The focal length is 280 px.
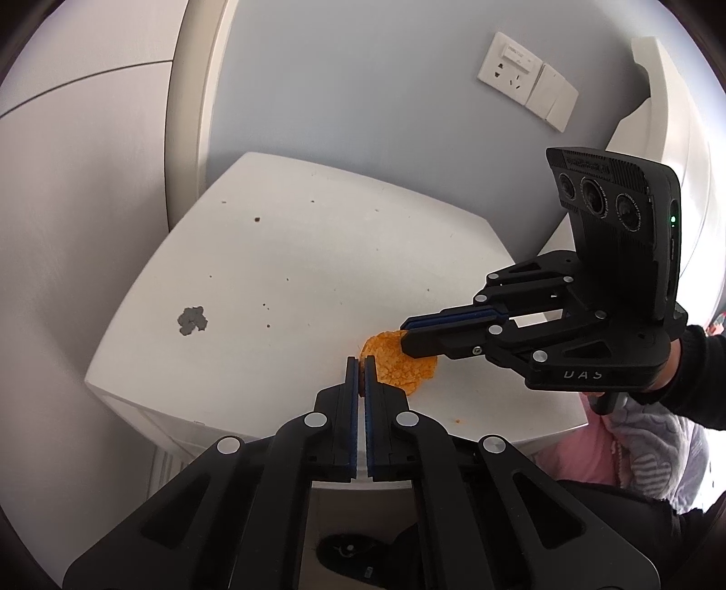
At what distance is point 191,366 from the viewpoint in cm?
11.9

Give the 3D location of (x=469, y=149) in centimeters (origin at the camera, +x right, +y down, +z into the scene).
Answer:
(15.7, -21.5, 34.2)

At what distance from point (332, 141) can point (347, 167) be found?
0.043 metres

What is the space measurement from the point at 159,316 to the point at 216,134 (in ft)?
0.966

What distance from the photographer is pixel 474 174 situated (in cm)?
37.1

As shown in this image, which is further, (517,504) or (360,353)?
(360,353)

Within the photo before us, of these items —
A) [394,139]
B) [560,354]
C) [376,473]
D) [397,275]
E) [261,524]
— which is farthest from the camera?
[394,139]

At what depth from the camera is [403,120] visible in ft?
1.022

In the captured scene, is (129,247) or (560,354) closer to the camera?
(560,354)

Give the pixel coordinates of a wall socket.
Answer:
[513, 68]

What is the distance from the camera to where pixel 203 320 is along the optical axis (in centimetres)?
13.9

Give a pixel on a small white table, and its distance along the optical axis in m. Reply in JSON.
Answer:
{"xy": [295, 272], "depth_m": 0.188}

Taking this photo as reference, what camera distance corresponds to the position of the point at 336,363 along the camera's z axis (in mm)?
151

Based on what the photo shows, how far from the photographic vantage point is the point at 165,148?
10.19 inches

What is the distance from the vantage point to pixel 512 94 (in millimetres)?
271

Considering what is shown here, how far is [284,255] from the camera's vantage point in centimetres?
19.7

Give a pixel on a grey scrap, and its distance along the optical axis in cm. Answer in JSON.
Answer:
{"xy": [193, 320], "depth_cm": 13.6}

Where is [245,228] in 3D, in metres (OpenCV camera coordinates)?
(-0.092, -0.055, 0.204)

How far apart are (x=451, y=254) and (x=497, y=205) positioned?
0.701 feet

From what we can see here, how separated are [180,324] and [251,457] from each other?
0.330 feet
